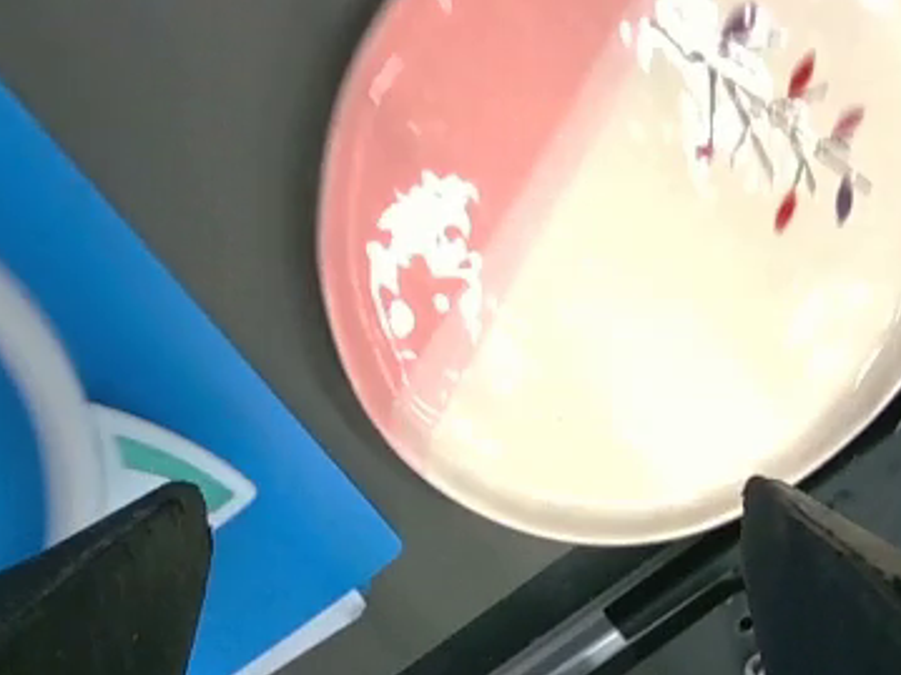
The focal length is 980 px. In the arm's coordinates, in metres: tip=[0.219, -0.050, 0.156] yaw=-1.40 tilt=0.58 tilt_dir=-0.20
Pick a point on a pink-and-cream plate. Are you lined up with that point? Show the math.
Pink-and-cream plate: at (656, 154)
Going straight down, the gripper lands at: (361, 291)
Offset right in the image: about 0.088 m
Offset up in the image: about 0.035 m
Image right, in the arm's axes = (cos(yaw), sin(yaw)) = (cos(-1.40), sin(-1.40)) = (0.170, -0.985)
Image up, in the arm's axes = (-sin(yaw), cos(yaw)) = (0.985, 0.170)
Move = offset right * image right + offset up * image up = 0.088 * (0.170, -0.985) + 0.035 * (0.985, 0.170) = (0.049, -0.081) m
New position = tip + move = (0.219, -0.050) + (0.049, -0.081) = (0.268, -0.131) m
Distance to move = sqrt(0.049^2 + (-0.081)^2) = 0.095 m
Lined up (within 0.02 m)? 0.095 >= 0.02, so no
